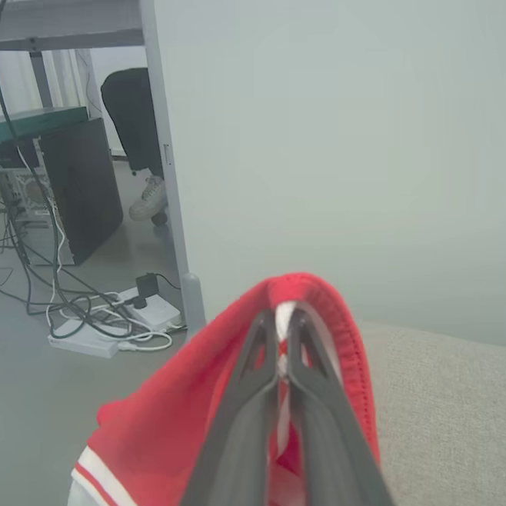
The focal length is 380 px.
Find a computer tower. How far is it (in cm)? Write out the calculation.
Location: (68, 158)
Opposite edges: (44, 133), (76, 264)
Apparent size = sqrt((76 - 44)^2 + (264 - 133)^2) = 135 px
Real size: about 46.1 cm
Distance from the camera = focal length * real size / apparent size = 380 * 46.1 / 135 = 129.8 cm
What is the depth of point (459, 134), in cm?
54.1
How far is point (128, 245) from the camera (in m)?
1.631
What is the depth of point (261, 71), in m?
0.584
